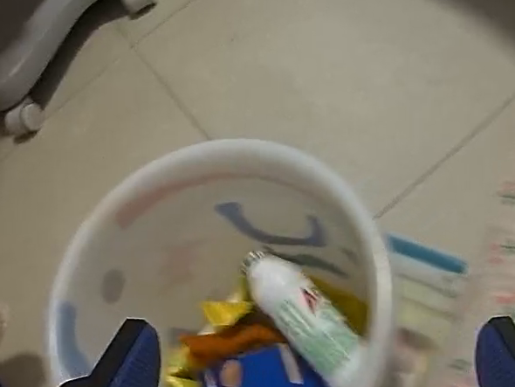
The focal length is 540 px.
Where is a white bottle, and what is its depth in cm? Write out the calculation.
Location: (279, 288)
Edges: (285, 336), (326, 298)
Span in pixels = √((326 - 285)² + (336 - 298)²) = 56 px
True span ≈ 3.4 cm
Depth = focal length × true span / span in pixels = 540 × 3.4 / 56 = 32.8 cm
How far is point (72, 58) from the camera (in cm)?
96.2
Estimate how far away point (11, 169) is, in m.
0.849
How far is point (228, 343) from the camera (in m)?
0.338
